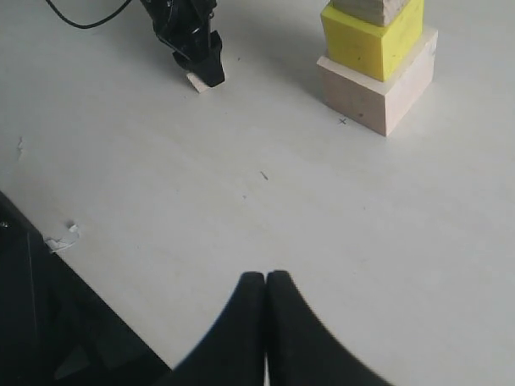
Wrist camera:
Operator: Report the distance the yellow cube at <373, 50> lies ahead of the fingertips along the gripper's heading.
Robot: about 265 millimetres
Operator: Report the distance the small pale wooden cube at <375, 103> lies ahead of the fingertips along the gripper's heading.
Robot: about 301 millimetres
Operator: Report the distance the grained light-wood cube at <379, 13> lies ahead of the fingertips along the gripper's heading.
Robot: about 244 millimetres
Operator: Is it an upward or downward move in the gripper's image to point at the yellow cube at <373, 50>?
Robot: up
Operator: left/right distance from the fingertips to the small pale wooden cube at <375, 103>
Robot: right 112 millimetres
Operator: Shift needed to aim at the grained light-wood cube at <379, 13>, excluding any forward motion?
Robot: right 91 millimetres and up 87 millimetres
